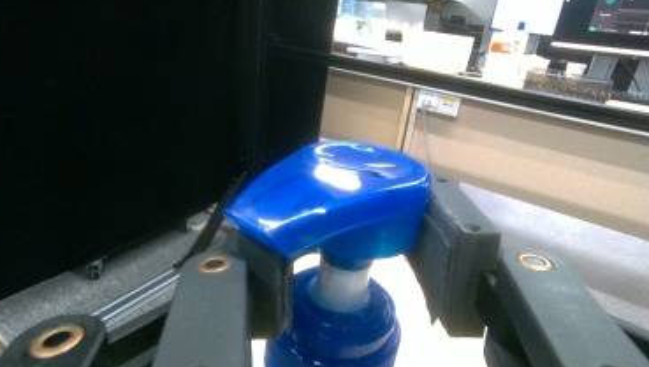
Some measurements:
[request] which is deeper the surface at <488, 311> or the surface at <517, 39>
[reply] the surface at <517, 39>
[request] Please report the distance between the lens and the surface at <544, 132>. Round it.
[reply] 1.4 metres
[request] The surface at <459, 302>: less than 0.1 metres from camera? Write 1 for yes and 0 for no.
[reply] 1
[request] the surface at <618, 2> further from lens than the surface at <502, 299>
Write 1 for yes and 0 for no.
[reply] 1
